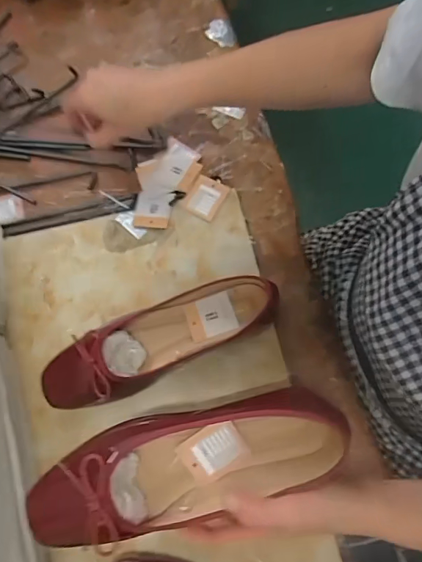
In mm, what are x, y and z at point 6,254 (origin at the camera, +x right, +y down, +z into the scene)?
(-245, -32, 503)

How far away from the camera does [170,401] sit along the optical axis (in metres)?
0.451

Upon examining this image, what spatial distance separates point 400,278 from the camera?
311 millimetres

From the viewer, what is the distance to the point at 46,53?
2.061 ft

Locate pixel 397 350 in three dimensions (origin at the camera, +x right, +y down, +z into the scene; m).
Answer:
(0.150, 0.056, 0.336)

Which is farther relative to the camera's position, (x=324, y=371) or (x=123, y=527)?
(x=324, y=371)

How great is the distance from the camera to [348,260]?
1.710 ft

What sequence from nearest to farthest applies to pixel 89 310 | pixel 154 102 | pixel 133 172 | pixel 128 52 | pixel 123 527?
pixel 123 527 < pixel 154 102 < pixel 89 310 < pixel 133 172 < pixel 128 52

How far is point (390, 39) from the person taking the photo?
34.7 cm

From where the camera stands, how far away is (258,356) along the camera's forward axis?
0.464 m

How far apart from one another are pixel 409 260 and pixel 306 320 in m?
0.186

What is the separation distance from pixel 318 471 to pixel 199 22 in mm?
616

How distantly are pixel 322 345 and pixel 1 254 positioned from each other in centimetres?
39.2

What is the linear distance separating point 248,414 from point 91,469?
122 millimetres

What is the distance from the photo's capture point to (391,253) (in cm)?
32.8

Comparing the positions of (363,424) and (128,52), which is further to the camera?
(128,52)

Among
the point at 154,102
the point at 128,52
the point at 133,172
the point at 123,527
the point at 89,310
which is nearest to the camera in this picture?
the point at 123,527

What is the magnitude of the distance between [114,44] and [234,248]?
0.359 meters

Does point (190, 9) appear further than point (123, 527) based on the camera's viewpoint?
Yes

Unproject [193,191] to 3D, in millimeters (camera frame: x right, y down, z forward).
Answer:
(-22, -111, 518)

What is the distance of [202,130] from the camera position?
0.553 meters

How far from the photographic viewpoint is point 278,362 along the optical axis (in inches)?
18.21

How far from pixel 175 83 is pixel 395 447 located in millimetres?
468
